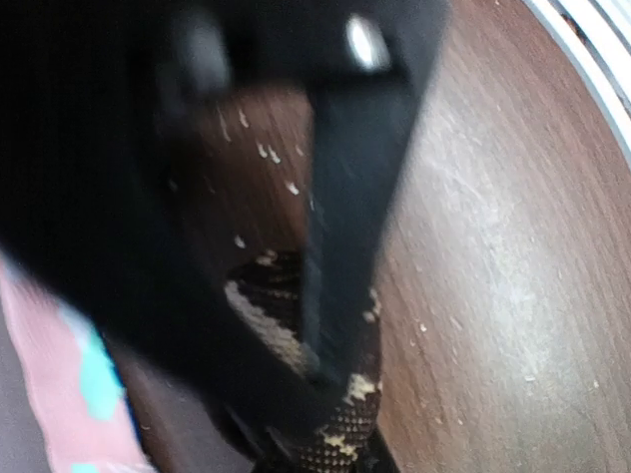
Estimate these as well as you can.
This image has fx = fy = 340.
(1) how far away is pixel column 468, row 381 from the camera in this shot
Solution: 10.5 cm.
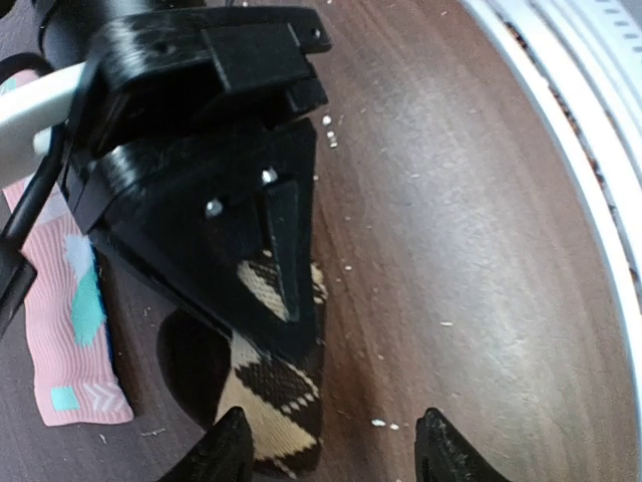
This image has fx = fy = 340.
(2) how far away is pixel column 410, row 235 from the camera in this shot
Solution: 14.0 cm.
